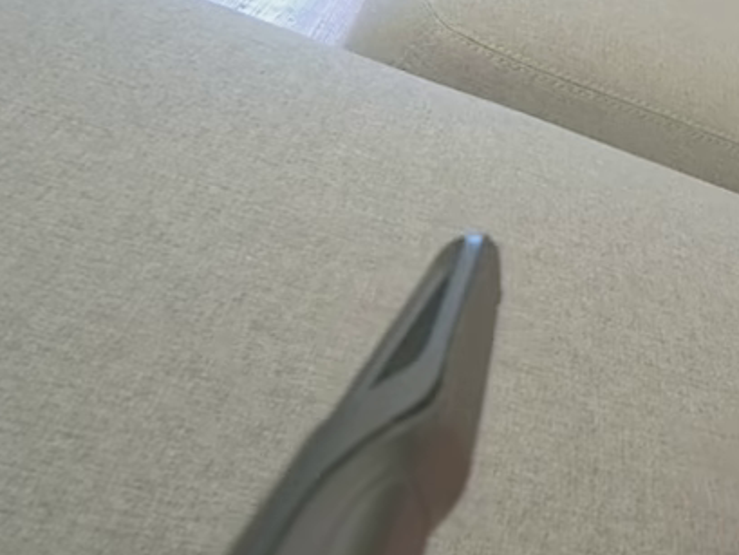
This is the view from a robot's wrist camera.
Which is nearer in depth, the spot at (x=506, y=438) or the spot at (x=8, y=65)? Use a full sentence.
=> Of the spot at (x=506, y=438) and the spot at (x=8, y=65), the one in front from the camera's view is the spot at (x=506, y=438).
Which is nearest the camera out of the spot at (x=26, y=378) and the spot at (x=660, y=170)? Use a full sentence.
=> Measured from the camera, the closer of the spot at (x=26, y=378) and the spot at (x=660, y=170) is the spot at (x=26, y=378).
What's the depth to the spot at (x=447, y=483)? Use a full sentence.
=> Looking through the camera, the spot at (x=447, y=483) is about 8.8 cm away.
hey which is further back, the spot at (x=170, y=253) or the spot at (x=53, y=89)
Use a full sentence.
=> For the spot at (x=170, y=253) versus the spot at (x=53, y=89), the deeper object is the spot at (x=53, y=89).
